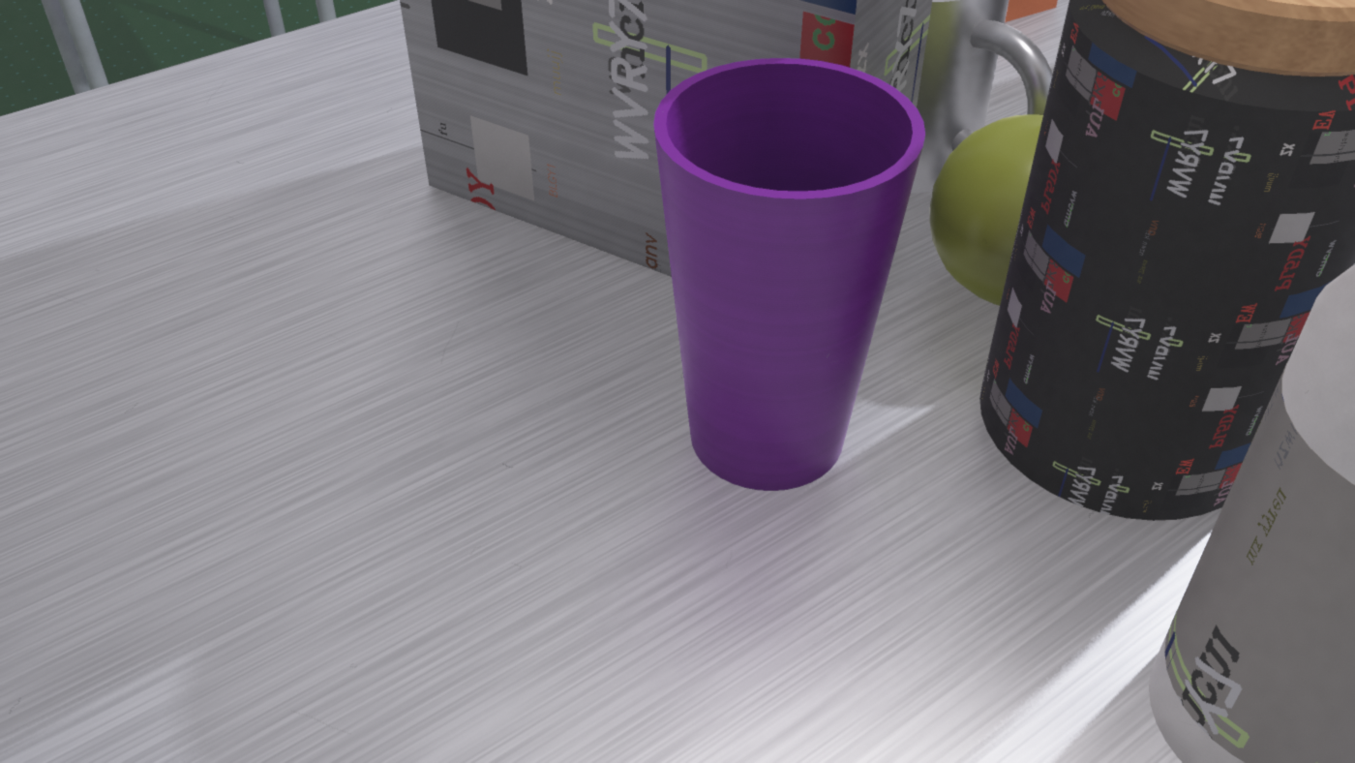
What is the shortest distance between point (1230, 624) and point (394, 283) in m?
0.28

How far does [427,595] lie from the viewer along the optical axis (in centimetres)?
32.4

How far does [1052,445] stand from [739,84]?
0.13 meters

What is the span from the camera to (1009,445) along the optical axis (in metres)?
0.35

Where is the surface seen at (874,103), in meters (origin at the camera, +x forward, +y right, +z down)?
(0.313, 0.050, -0.071)

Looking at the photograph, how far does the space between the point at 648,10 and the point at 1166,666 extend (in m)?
0.23

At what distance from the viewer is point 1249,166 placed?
0.858 feet

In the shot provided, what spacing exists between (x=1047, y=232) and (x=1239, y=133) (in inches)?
2.26

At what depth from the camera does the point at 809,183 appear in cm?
33.8

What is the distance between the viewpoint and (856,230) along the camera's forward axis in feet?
0.93

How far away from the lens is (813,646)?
12.31 inches

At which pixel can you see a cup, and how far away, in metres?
(780, 254), 0.286 metres

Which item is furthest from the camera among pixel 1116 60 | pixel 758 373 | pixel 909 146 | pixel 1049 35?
pixel 1049 35

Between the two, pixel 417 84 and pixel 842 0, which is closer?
pixel 842 0

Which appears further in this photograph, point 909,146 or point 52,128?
point 52,128

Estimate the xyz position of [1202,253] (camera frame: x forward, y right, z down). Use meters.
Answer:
(0.278, 0.119, -0.029)

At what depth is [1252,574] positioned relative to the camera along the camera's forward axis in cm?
24.9

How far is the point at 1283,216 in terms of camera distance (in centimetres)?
26.9
